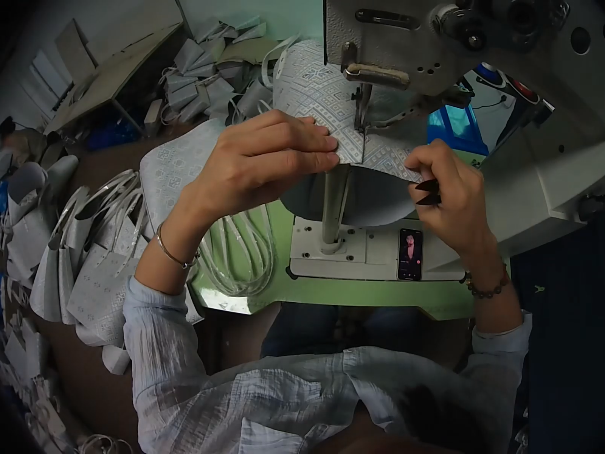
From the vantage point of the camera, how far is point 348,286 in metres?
0.60

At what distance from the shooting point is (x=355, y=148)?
18.8 cm

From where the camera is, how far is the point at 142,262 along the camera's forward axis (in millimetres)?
252

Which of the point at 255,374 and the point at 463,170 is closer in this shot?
the point at 463,170

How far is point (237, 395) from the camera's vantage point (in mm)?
206

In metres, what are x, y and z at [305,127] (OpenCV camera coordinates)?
(0.001, -0.080, 0.176)

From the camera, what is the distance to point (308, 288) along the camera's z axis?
1.997ft

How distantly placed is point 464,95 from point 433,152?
70 millimetres

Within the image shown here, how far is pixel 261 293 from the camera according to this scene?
2.020 feet

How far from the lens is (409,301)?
1.900 feet

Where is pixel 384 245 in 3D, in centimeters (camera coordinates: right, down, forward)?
(23.0, 5.1, 62.7)

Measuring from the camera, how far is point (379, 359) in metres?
0.34

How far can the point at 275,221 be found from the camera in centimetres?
67.4

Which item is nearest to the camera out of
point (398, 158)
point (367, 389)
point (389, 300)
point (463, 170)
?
point (463, 170)

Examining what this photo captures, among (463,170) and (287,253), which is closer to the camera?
(463,170)

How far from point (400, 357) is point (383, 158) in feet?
1.11

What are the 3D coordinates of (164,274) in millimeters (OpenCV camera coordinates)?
(-170, 58, 246)

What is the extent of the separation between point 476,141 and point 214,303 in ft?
3.67

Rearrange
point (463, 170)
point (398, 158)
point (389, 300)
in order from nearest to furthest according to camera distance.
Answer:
point (463, 170)
point (398, 158)
point (389, 300)

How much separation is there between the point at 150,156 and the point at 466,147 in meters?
1.10

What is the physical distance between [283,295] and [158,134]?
91.52 inches

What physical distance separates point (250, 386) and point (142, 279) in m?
0.19

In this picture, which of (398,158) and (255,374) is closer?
(398,158)
